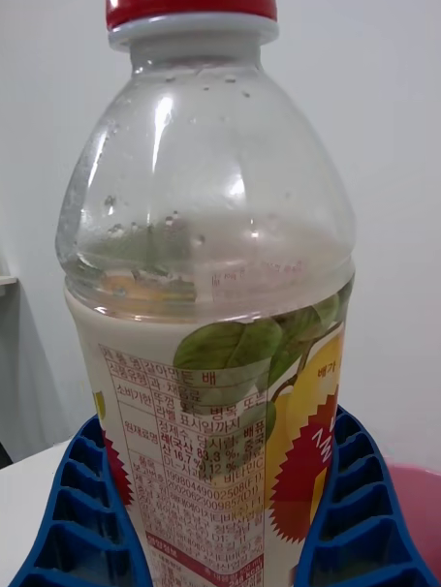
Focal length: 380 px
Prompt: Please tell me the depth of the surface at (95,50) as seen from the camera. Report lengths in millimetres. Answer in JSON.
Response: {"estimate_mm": 650}

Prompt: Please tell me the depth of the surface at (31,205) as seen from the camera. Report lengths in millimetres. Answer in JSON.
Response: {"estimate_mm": 1008}

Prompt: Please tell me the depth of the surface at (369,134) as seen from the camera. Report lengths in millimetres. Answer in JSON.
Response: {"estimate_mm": 354}

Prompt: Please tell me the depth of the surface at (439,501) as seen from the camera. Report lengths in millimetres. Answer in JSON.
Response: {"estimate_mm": 290}

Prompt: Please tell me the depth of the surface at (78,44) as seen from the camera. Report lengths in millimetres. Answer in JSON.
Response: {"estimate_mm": 685}

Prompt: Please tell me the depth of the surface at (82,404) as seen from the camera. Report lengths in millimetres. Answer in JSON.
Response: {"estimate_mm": 1036}

